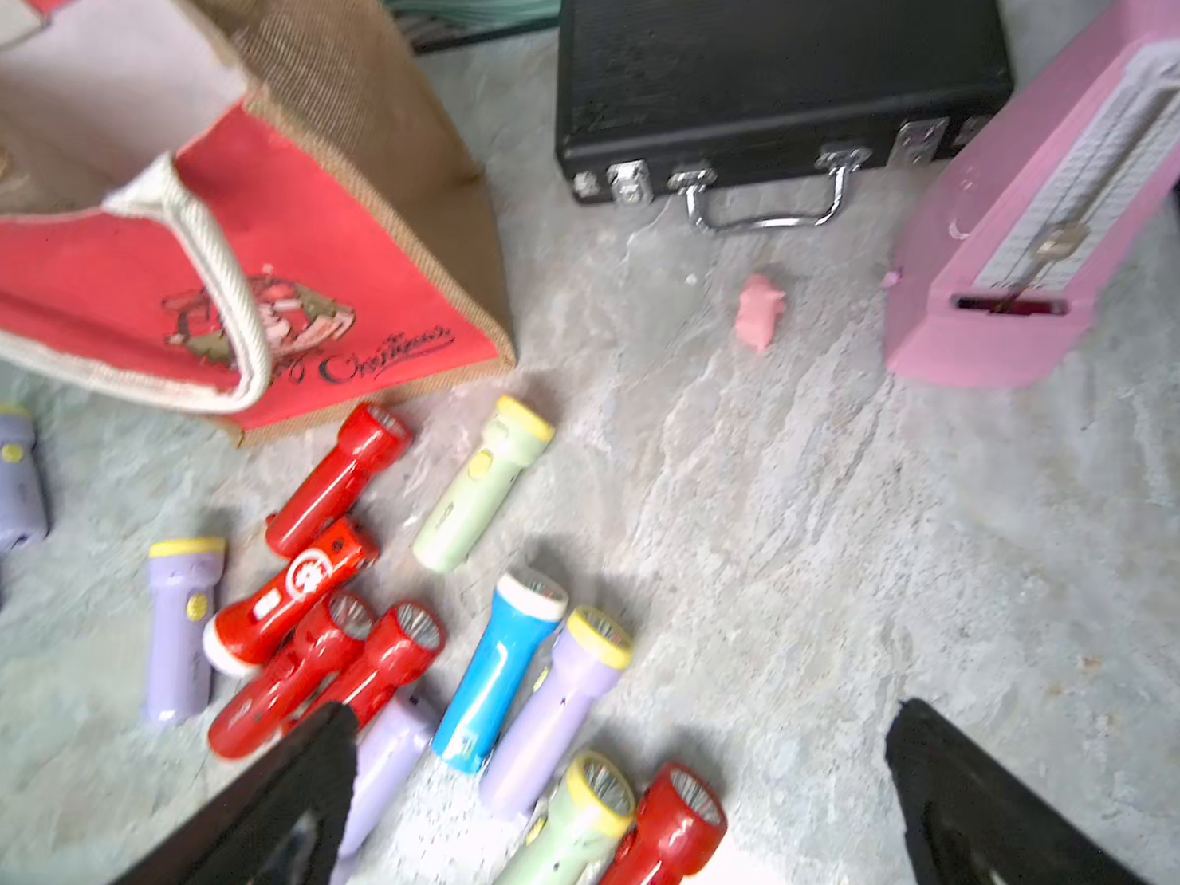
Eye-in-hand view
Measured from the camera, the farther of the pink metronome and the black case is the black case.
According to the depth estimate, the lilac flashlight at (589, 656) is 32.2 centimetres from the camera.
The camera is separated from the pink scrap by 36.6 centimetres.
